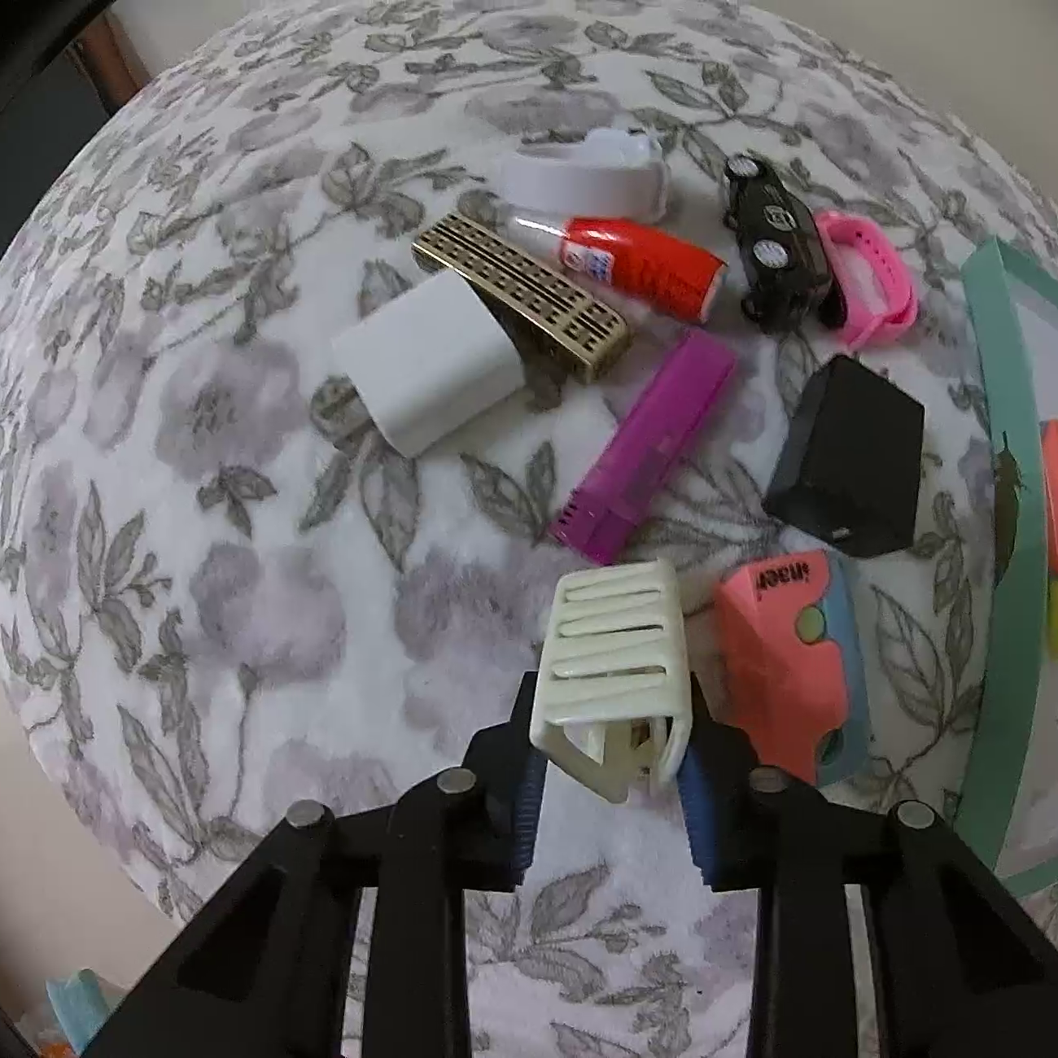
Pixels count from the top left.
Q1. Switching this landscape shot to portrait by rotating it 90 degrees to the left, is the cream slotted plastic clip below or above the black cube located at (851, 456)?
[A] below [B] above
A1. [A]

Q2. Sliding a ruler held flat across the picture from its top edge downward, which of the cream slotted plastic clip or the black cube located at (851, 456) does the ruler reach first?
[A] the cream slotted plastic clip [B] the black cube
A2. [B]

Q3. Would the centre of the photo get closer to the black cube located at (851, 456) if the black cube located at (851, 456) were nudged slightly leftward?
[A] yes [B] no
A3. [A]

